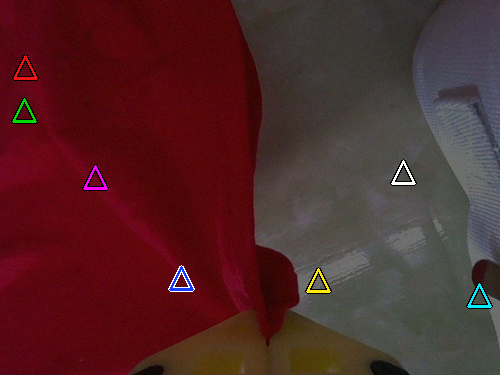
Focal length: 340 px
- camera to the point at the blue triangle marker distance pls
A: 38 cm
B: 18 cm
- B
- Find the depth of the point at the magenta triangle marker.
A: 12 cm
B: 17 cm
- B
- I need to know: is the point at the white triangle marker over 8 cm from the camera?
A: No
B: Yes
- B
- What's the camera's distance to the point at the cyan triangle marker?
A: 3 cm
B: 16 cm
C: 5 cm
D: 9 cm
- B
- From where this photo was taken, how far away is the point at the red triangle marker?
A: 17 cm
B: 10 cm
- A
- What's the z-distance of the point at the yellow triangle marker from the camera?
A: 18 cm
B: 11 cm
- A
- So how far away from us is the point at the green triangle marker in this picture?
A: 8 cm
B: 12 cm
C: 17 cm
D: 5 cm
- C
